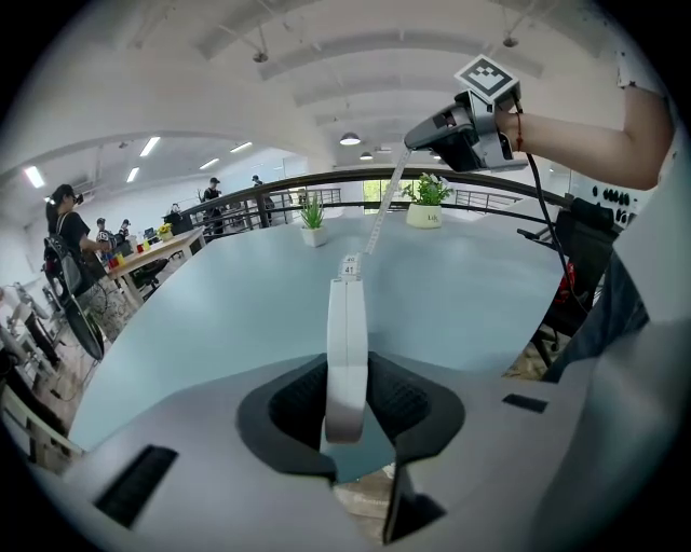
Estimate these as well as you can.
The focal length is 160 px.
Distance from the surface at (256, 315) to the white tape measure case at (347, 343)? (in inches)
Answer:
6.2
